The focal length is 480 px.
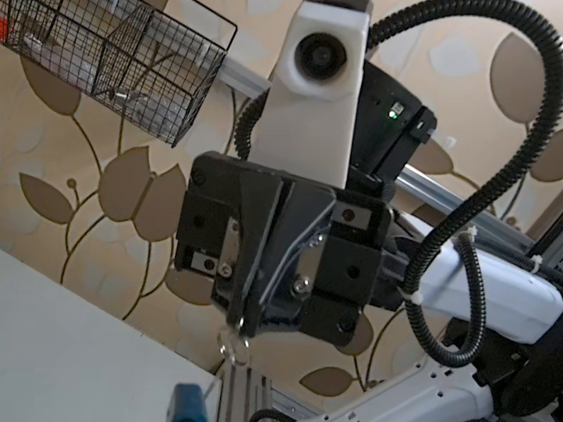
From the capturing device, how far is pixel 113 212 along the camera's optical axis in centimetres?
76.8

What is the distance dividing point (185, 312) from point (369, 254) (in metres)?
0.63

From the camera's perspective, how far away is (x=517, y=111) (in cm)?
73.2

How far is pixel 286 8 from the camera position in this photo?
67.2cm

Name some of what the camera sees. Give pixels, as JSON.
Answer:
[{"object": "key ring", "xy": [231, 349]}]

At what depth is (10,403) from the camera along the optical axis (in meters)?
0.51

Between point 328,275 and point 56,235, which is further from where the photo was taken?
point 56,235

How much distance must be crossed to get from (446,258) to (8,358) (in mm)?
515

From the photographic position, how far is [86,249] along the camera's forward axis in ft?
2.58

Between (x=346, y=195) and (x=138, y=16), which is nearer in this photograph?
(x=346, y=195)

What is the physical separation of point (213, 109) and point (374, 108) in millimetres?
455

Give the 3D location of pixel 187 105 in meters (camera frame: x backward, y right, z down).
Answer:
(-0.561, -0.118, -0.119)

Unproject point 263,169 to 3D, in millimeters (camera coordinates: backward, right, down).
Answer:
(-231, -11, -19)

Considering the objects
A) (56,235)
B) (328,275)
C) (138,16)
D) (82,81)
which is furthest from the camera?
(56,235)

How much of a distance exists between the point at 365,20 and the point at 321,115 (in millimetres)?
41

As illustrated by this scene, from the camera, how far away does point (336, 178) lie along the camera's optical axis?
0.784 ft

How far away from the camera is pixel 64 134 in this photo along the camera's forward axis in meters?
0.72

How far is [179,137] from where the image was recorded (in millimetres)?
591
